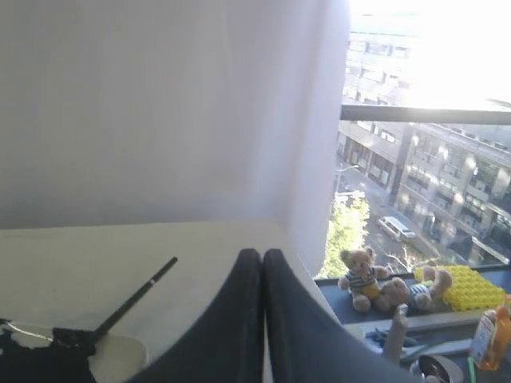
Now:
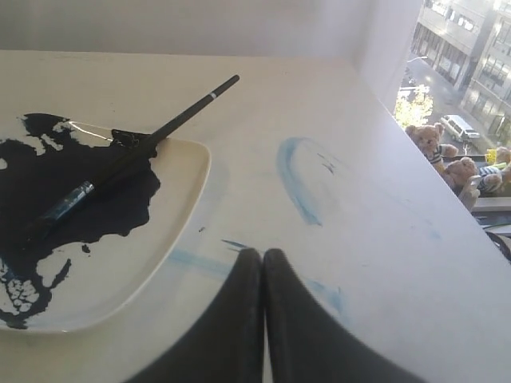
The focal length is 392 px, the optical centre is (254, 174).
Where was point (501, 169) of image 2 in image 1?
[428, 287]
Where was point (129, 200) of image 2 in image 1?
out of view
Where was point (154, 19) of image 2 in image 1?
[99, 191]
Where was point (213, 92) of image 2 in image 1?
[152, 279]
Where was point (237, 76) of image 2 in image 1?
[175, 258]
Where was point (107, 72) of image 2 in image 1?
[51, 251]
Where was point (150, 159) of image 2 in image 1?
[89, 358]
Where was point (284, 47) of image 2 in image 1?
[219, 207]
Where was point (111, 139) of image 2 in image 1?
[51, 338]
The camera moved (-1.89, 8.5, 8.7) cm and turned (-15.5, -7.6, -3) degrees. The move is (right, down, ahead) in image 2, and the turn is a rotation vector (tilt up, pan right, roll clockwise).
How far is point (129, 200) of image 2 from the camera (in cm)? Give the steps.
Same point in image 1: out of view, so can't triangulate
Depth ≈ 36.6 cm
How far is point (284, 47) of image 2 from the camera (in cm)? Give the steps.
Same point in image 1: (219, 207)
Lens distortion: small
With the camera's turn undone = (219, 207) rotated by (15.5, 7.6, 3) degrees = (272, 99)
Parallax in y = 99 - 47 = 52 px
Pixels from centre = 99 - 174 = -75 px
Depth = (focal length · move down - pixels from centre · move ahead) / parallax = (392 · 8.5 - (-75) · 8.7) / 52 = (3332 - (-652.5)) / 52 = 3984.5 / 52 = 76.6 cm
